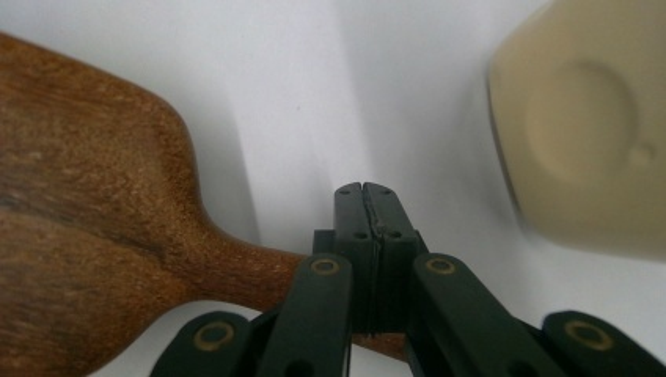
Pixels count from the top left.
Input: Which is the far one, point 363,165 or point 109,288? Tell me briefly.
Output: Of point 363,165 and point 109,288, the one sitting further away is point 363,165.
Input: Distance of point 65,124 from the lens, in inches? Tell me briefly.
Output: Measured from the camera, point 65,124 is 3.3in away.
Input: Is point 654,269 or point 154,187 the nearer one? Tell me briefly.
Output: Weighing point 654,269 against point 154,187 for camera distance, the nearer is point 154,187.
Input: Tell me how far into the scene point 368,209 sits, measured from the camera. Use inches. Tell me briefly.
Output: Point 368,209 sits 3.6in from the camera.
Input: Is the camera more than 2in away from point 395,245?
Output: yes
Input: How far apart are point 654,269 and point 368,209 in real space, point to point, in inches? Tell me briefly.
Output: Point 654,269 and point 368,209 are 5.1in apart.
